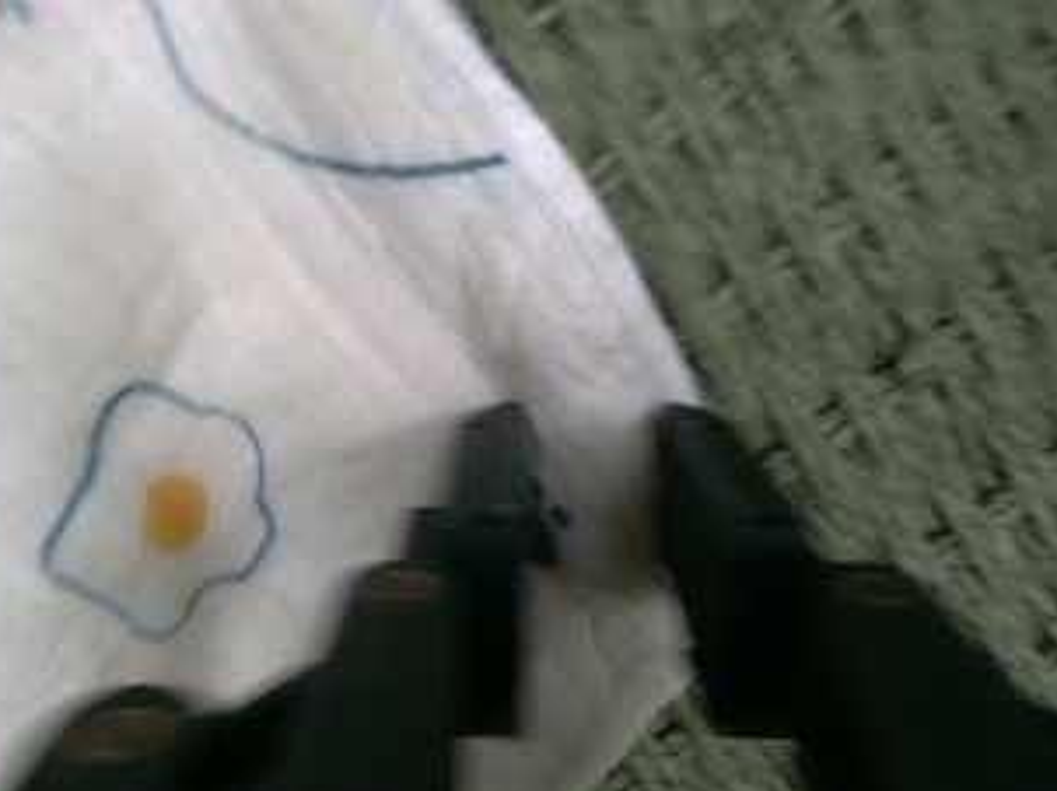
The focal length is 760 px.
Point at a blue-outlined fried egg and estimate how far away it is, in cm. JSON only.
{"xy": [159, 509], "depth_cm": 9.8}
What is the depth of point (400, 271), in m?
0.093
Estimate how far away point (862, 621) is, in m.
0.065
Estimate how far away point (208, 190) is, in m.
0.091
